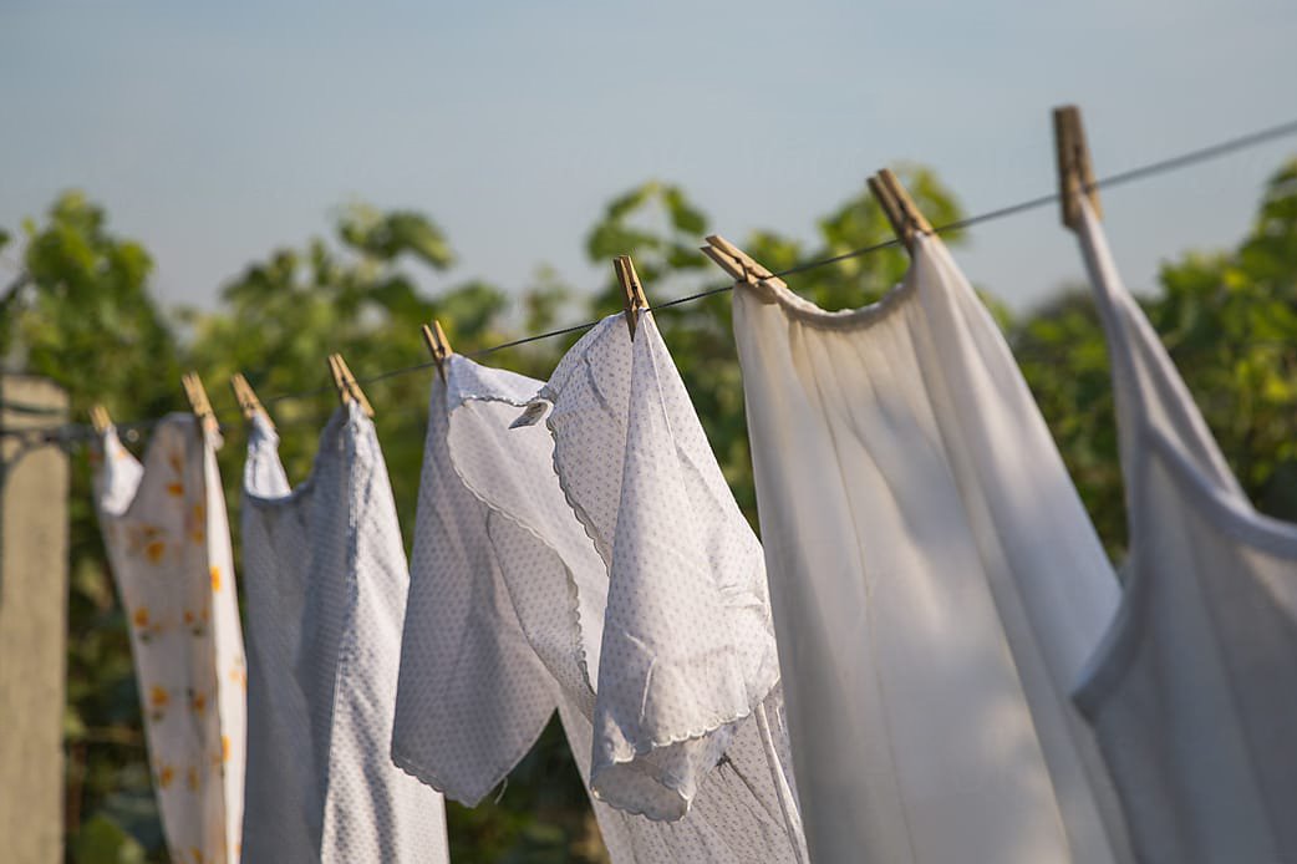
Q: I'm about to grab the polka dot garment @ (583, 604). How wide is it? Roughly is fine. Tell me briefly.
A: Around 0.4 m, I'd say.
